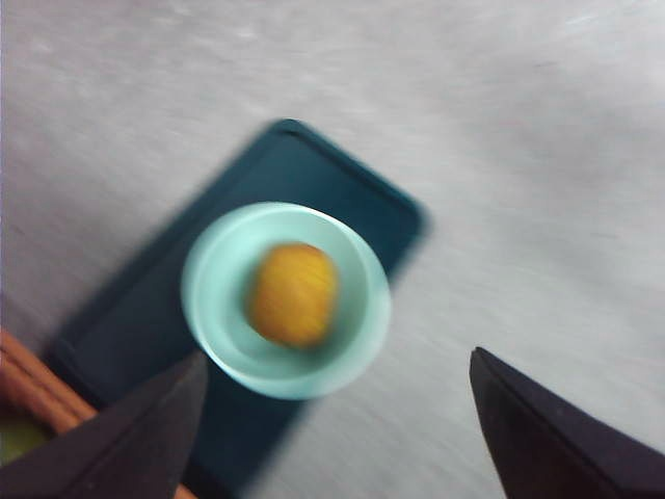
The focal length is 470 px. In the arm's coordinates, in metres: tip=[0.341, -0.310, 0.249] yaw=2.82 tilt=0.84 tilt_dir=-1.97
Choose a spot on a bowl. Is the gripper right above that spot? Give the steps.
Bowl: pixel (213, 277)
Going straight down, the gripper lands at: (313, 444)
Error right in the picture ≈ -0.070 m
Error up in the picture ≈ 0.098 m
Picture right, in the arm's axes = (cos(yaw), sin(yaw)) = (cos(2.82), sin(2.82)) = (-0.949, 0.316)
Picture up, in the arm's axes = (-sin(yaw), cos(yaw)) = (-0.316, -0.949)
Move = error right * picture right + error up * picture up = -0.070 * (-0.949, 0.316) + 0.098 * (-0.316, -0.949) = (0.035, -0.115) m
New position = tip + move = (0.341, -0.310) + (0.035, -0.115) = (0.376, -0.425) m
Distance to move = sqrt(0.035^2 + (-0.115)^2) = 0.120 m
Lined up (within 0.02 m)? 0.120 >= 0.02, so no
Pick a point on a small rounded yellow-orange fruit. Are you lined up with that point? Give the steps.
Small rounded yellow-orange fruit: pixel (292, 294)
Going straight down, the gripper lands at: (313, 444)
Error right in the picture ≈ -0.018 m
Error up in the picture ≈ 0.086 m
Picture right, in the arm's axes = (cos(yaw), sin(yaw)) = (cos(2.82), sin(2.82)) = (-0.949, 0.316)
Picture up, in the arm's axes = (-sin(yaw), cos(yaw)) = (-0.316, -0.949)
Move = error right * picture right + error up * picture up = -0.018 * (-0.949, 0.316) + 0.086 * (-0.316, -0.949) = (-0.010, -0.087) m
New position = tip + move = (0.341, -0.310) + (-0.010, -0.087) = (0.331, -0.397) m
Distance to move = sqrt((-0.010)^2 + (-0.087)^2) = 0.088 m
Lined up (within 0.02 m)? 0.088 >= 0.02, so no
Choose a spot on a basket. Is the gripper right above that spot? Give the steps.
Basket: pixel (31, 385)
Going straight down, the gripper lands at: (313, 444)
Error right in the picture ≈ -0.152 m
Error up in the picture ≈ 0.022 m
Picture right, in the arm's axes = (cos(yaw), sin(yaw)) = (cos(2.82), sin(2.82)) = (-0.949, 0.316)
Picture up, in the arm's axes = (-sin(yaw), cos(yaw)) = (-0.316, -0.949)
Move = error right * picture right + error up * picture up = -0.152 * (-0.949, 0.316) + 0.022 * (-0.316, -0.949) = (0.137, -0.069) m
New position = tip + move = (0.341, -0.310) + (0.137, -0.069) = (0.478, -0.379) m
Distance to move = sqrt(0.137^2 + (-0.069)^2) = 0.153 m
Lined up (within 0.02 m)? 0.153 >= 0.02, so no
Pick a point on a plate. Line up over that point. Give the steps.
Plate: pixel (234, 301)
Going straight down, the gripper lands at: (313, 444)
Error right in the picture ≈ -0.059 m
Error up in the picture ≈ 0.091 m
Picture right, in the arm's axes = (cos(yaw), sin(yaw)) = (cos(2.82), sin(2.82)) = (-0.949, 0.316)
Picture up, in the arm's axes = (-sin(yaw), cos(yaw)) = (-0.316, -0.949)
Move = error right * picture right + error up * picture up = -0.059 * (-0.949, 0.316) + 0.091 * (-0.316, -0.949) = (0.027, -0.105) m
New position = tip + move = (0.341, -0.310) + (0.027, -0.105) = (0.368, -0.415) m
Distance to move = sqrt(0.027^2 + (-0.105)^2) = 0.108 m
Already lined up (within 0.02 m)? 0.108 >= 0.02, so no
